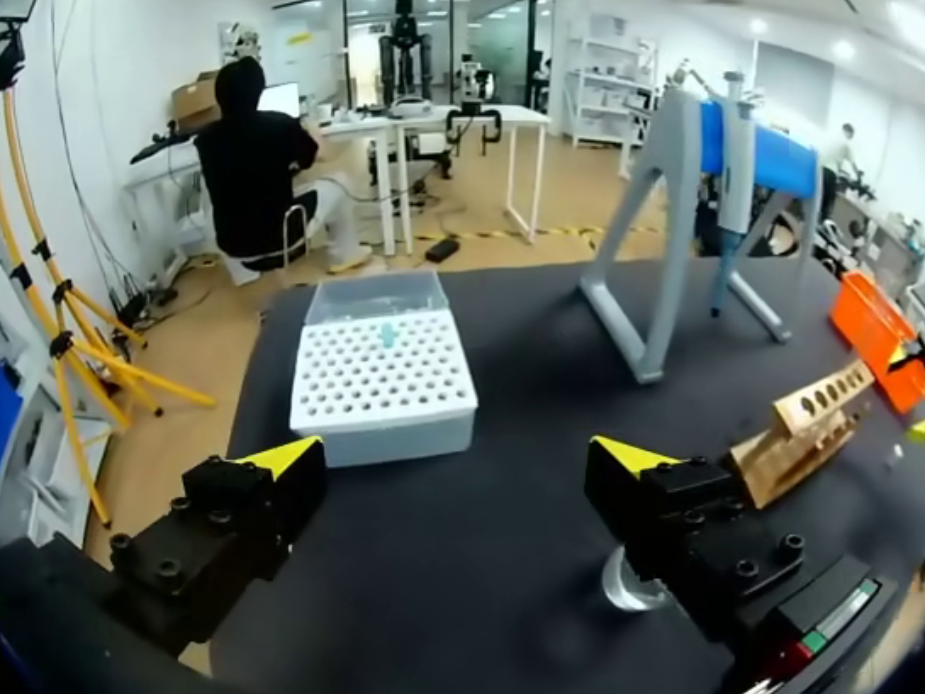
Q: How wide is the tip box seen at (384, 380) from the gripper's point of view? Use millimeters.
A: Best guess: 131 millimeters.
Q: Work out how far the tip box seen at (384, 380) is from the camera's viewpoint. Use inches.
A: Approximately 10.0 inches.
